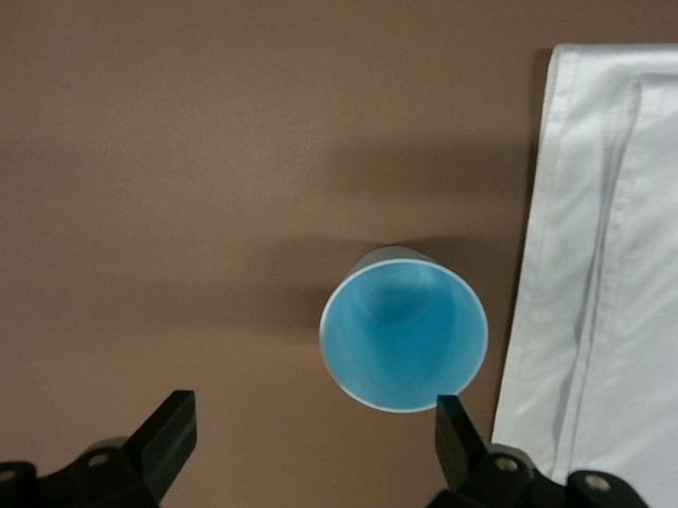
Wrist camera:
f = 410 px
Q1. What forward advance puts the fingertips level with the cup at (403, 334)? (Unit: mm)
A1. ~99mm.

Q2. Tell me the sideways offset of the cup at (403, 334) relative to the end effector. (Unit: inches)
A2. Right: 1.9in.

